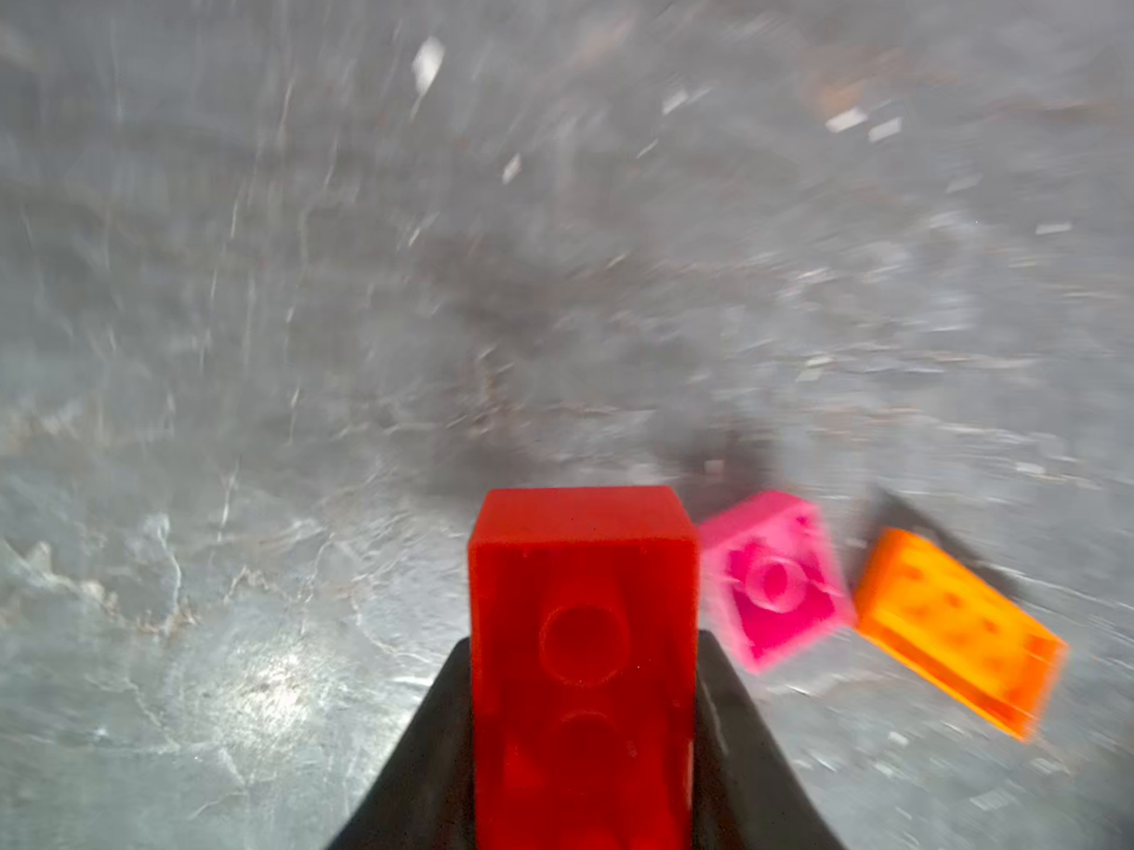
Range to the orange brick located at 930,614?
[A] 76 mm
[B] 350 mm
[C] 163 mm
[C] 163 mm
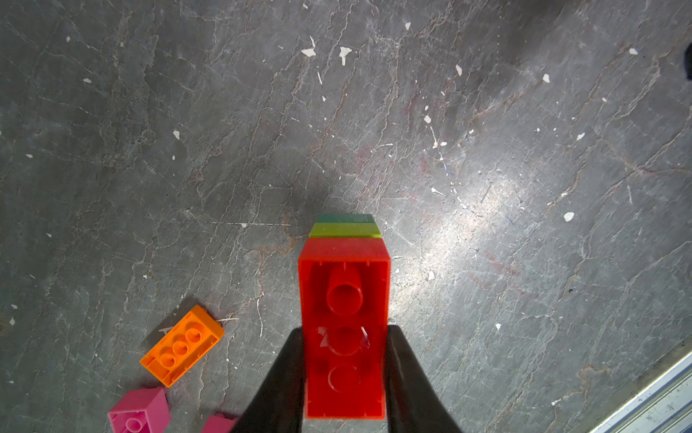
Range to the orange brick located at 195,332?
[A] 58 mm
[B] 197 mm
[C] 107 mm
[B] 197 mm
